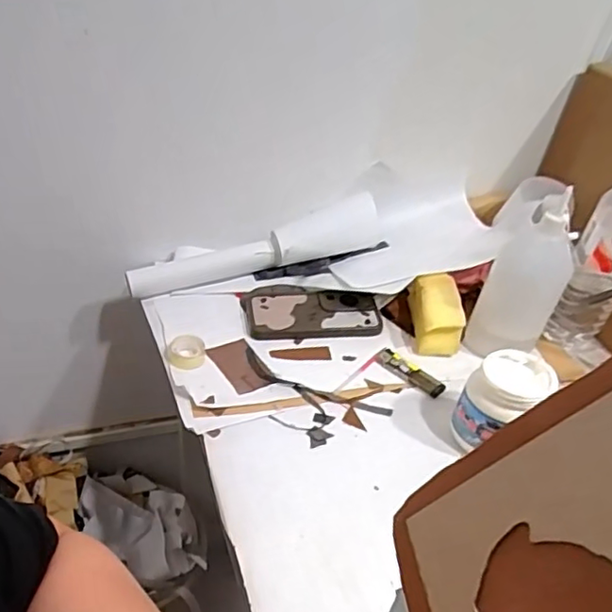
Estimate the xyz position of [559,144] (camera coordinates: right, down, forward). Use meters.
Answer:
(0.329, -0.204, 0.916)

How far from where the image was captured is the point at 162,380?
96.5cm

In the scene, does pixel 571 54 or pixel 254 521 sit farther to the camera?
pixel 571 54

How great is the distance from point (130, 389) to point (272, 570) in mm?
549

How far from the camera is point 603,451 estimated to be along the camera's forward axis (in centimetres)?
20.3

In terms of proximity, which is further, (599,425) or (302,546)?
(302,546)

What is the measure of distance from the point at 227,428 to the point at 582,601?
0.461 meters

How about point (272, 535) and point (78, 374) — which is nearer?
point (272, 535)

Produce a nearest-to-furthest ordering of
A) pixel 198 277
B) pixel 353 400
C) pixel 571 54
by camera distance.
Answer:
pixel 353 400
pixel 198 277
pixel 571 54

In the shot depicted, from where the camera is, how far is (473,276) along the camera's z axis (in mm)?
838

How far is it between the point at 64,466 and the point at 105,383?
0.161 m

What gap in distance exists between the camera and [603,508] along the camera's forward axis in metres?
0.195

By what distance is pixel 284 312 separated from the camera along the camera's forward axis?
0.769 meters

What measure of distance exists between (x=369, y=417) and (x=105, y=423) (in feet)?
1.757

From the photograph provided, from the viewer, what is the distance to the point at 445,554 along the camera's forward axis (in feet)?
0.750

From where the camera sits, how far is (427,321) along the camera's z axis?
2.406 feet

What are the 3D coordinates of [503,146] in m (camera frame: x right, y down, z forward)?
(0.267, -0.213, 0.950)

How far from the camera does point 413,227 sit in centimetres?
90.1

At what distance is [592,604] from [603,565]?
1.3cm

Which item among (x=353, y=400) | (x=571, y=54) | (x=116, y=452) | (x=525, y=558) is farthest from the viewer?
(x=116, y=452)

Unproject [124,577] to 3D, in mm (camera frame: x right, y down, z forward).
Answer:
(-115, 173, 346)

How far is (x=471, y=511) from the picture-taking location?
9.05 inches

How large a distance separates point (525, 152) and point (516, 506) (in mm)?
815
